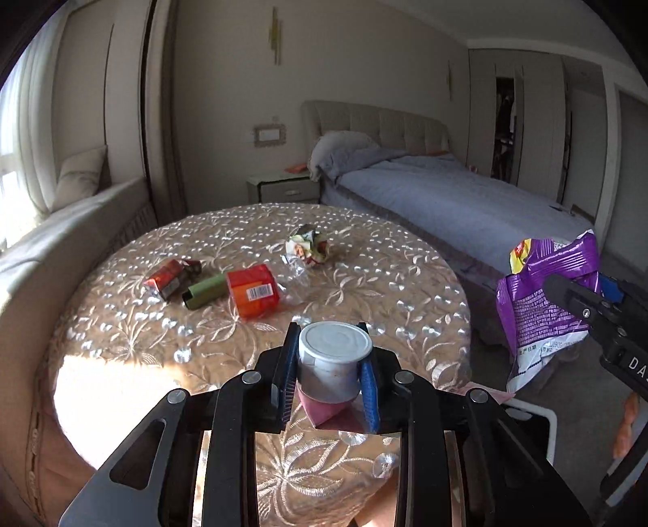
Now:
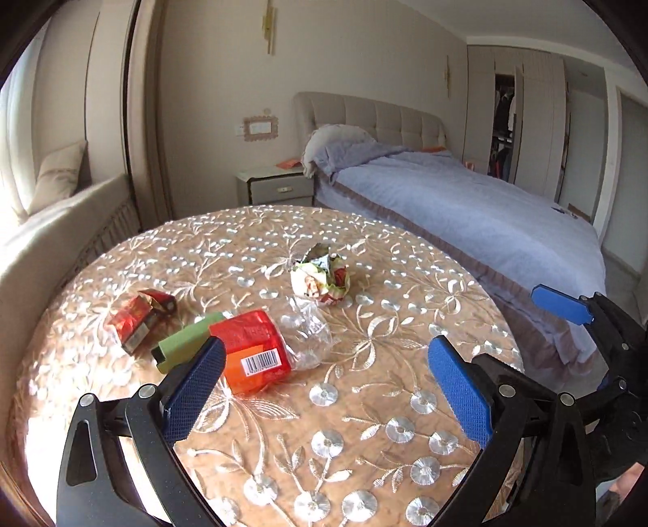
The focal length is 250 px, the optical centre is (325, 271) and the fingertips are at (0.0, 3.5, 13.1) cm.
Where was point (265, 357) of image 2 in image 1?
[263, 289]
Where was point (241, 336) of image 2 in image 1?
[248, 276]
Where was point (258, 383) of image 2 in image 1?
[256, 308]
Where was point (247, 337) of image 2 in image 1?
[251, 277]
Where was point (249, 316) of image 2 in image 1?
[254, 268]
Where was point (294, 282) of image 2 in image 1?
[287, 249]
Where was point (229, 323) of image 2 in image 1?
[240, 272]
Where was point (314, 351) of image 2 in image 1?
[299, 294]
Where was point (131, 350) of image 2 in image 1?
[165, 296]
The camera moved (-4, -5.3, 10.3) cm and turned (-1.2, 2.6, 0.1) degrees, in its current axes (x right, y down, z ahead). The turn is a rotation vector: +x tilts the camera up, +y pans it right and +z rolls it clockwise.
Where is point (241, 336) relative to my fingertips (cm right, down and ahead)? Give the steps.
Match in image 1: (248, 276)
Lens distortion: small
Without the rotation = (248, 276) rotated by (1.2, -2.6, -0.1) degrees = (235, 271)
Disparity in y = 271 − 336 = -65 px
Pixels from centre = 271 − 271 = 0 px
Depth = (focal length × move down − pixels from centre × move ahead) / disparity = (250 × (-5.3) − 0 × 10.3) / (-65) = (-1325 − 0) / (-65) = -1325 / (-65) = 20.4 cm
Right of the camera ≈ -7.2 cm
Down from the camera ≈ 5.6 cm
Offset = (right, down, depth) − fingertips = (-7.2, 5.6, 20.4) − (0.0, 3.5, 13.1) = (-7.2, 2.1, 7.3) cm
Would closing now pinch that exact spot? no
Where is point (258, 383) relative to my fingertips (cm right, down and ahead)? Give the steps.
Match in image 1: (256, 308)
Lens distortion: too large to triangulate
Depth by eye ≈ 18.2 cm
Right of the camera ≈ -5.4 cm
Down from the camera ≈ 9.0 cm
Offset = (right, down, depth) − fingertips = (-5.4, 9.0, 18.2) − (0.0, 3.5, 13.1) = (-5.4, 5.5, 5.1) cm
Would closing now pinch that exact spot? no
